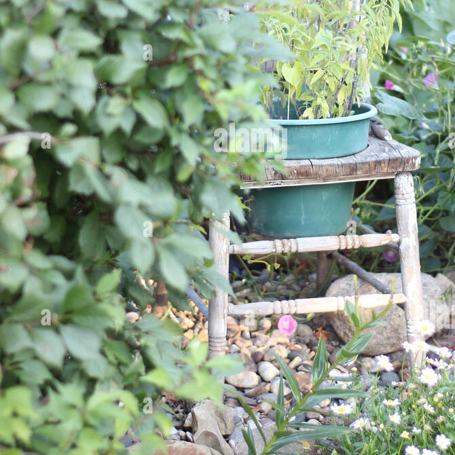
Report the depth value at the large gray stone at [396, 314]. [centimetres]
269.0 centimetres
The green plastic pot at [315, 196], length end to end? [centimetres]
31.0 centimetres
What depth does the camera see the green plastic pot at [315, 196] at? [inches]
98.3 inches
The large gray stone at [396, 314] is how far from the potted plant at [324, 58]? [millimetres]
621 millimetres
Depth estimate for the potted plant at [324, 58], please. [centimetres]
238.0 centimetres
